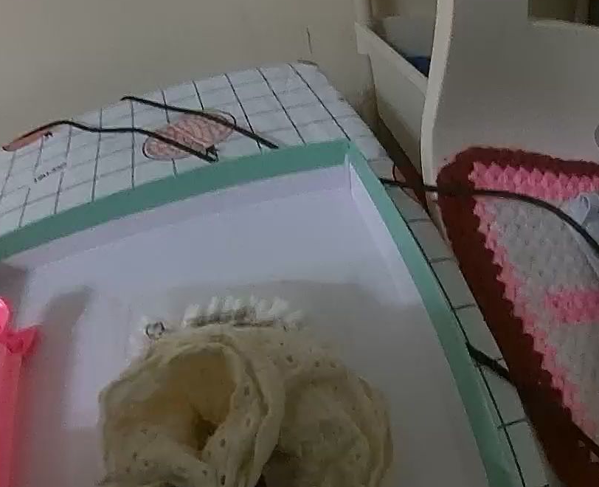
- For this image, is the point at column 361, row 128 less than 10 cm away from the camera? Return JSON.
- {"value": false}
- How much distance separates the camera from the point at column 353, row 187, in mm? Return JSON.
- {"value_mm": 243}
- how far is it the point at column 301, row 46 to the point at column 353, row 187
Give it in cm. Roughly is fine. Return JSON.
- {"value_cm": 25}
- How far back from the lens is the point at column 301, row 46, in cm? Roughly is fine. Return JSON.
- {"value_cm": 43}
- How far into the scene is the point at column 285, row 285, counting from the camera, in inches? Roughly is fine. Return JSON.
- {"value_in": 8}
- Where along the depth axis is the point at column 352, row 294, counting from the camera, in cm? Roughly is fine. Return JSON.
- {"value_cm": 20}
